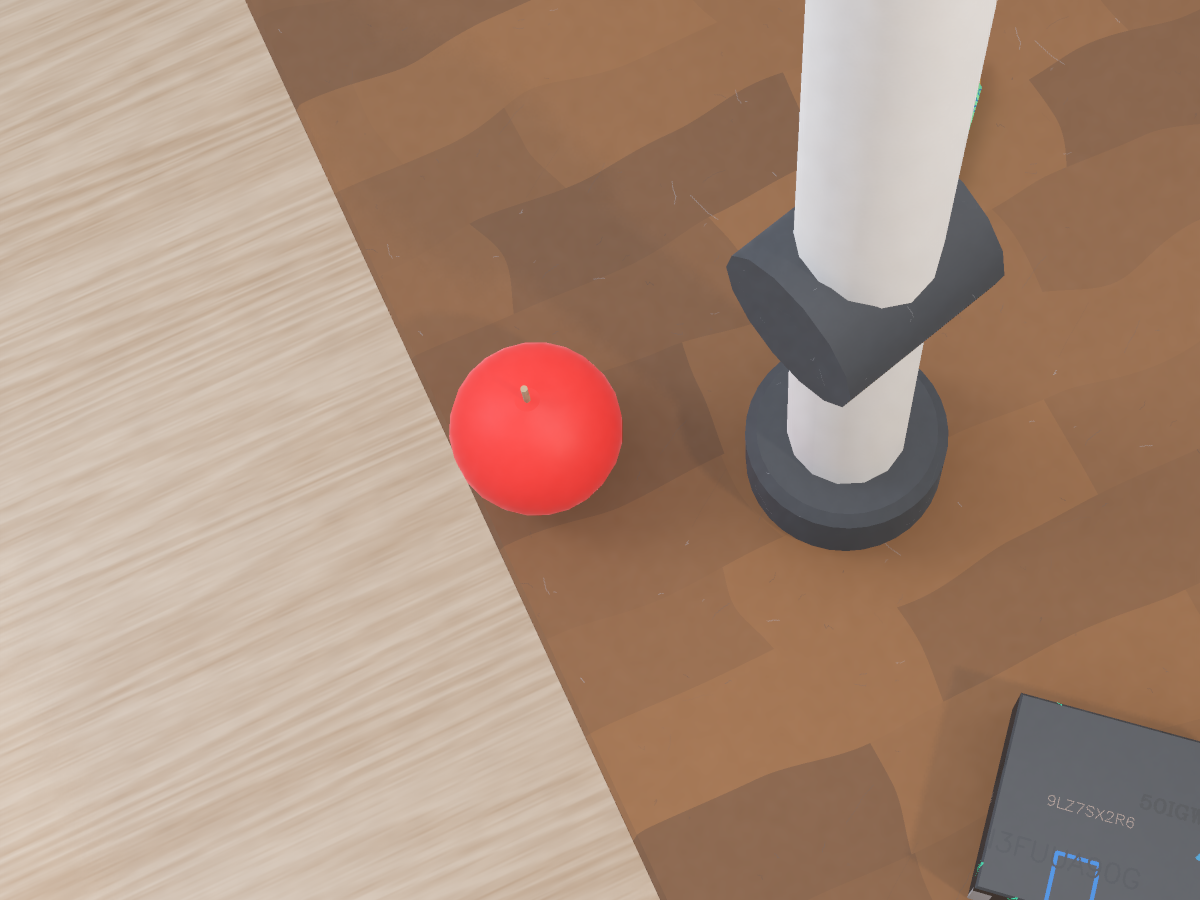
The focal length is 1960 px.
> How far away does the surface at [691, 531] sit from the point where this was shot? Measure in meters. Return JSON.
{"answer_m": 0.732}
> Need the farther of the surface at [812, 531] and the surface at [431, 433] from the camera. Return JSON.
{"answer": "surface at [431, 433]"}
> Which is nearer to us in this shot, the surface at [451, 454] or the surface at [433, 390]? Return JSON.
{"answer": "surface at [433, 390]"}
